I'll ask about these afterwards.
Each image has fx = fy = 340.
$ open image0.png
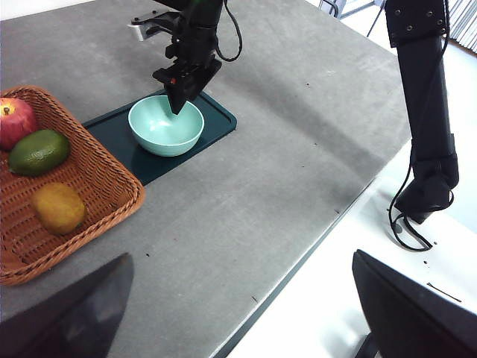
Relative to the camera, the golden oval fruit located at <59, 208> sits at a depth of 42.8 cm.
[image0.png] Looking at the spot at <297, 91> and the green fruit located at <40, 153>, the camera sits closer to the green fruit located at <40, 153>.
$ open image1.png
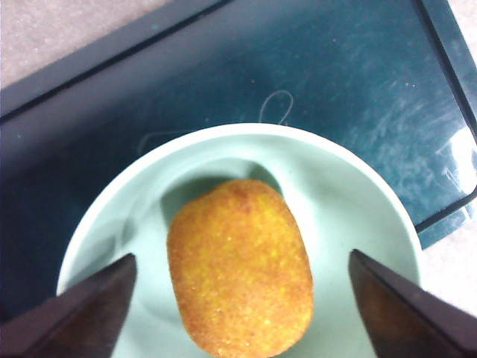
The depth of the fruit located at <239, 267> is 12.0 cm.
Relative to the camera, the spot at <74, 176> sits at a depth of 15.8 cm.
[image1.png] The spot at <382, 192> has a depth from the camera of 11.5 cm.
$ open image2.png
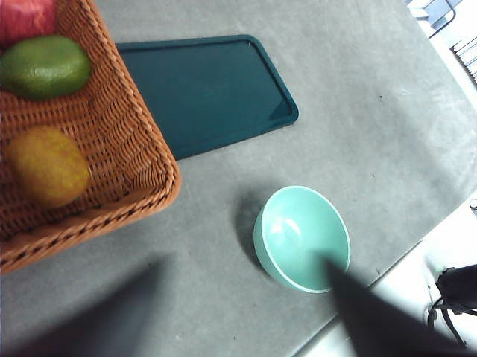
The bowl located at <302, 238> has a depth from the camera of 42.8 cm.
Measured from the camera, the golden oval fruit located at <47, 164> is 27.7 cm away.
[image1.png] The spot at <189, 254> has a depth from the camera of 12.2 cm.
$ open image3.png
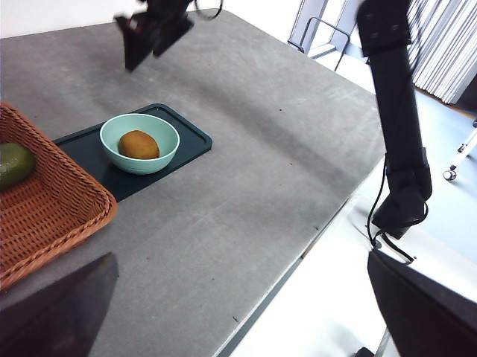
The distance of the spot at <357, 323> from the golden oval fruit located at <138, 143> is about 42.0 cm.
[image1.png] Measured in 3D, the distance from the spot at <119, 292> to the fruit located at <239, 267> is 4.0 cm.
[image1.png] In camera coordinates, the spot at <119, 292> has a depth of 10.8 cm.
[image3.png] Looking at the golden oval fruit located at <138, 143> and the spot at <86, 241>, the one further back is the golden oval fruit located at <138, 143>.
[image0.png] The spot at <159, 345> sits 40.5 cm from the camera.
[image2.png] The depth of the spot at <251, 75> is 51.8 cm.
